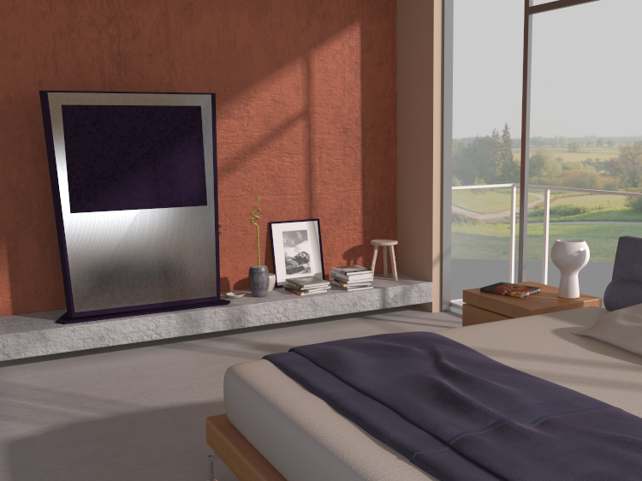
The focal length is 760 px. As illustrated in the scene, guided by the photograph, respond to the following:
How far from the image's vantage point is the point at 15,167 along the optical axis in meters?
5.53

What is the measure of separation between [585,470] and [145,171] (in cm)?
411

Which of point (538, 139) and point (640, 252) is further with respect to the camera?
point (538, 139)

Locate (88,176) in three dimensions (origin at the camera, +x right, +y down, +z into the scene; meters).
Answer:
(-1.60, -0.44, 5.33)

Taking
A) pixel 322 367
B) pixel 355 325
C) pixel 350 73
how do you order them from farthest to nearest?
pixel 350 73, pixel 355 325, pixel 322 367

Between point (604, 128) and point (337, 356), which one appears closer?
point (337, 356)

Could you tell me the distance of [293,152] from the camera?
253 inches

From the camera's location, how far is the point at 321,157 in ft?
21.5

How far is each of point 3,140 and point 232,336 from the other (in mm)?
2159

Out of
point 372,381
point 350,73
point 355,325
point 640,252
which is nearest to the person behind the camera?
point 372,381

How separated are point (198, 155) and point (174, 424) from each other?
223 cm

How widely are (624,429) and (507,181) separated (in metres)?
20.9

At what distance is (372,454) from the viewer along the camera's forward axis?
2.33m

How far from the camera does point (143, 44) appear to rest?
19.1 feet

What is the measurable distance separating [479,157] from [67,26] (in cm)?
1846

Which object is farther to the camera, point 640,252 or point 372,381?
point 640,252

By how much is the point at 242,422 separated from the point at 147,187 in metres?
2.84

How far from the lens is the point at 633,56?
21.4m

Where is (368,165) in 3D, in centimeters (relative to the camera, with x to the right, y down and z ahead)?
(43, -67, 677)

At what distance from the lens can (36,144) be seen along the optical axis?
219 inches

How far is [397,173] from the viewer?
6.90 metres

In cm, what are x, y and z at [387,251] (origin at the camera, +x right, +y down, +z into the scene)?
(61, 10, 696)

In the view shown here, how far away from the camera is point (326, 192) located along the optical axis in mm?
6616
